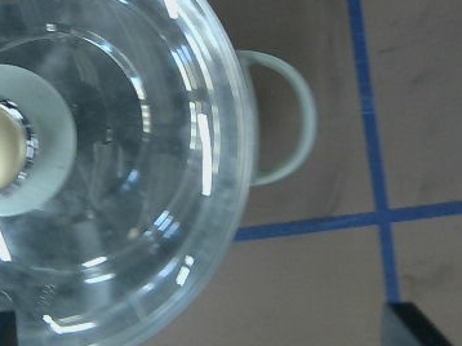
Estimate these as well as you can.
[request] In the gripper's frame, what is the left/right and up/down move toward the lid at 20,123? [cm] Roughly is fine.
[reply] 7 cm to the left / 4 cm up
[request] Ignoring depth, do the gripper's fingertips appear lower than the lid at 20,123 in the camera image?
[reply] Yes
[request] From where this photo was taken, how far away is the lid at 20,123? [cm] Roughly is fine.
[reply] Approx. 28 cm
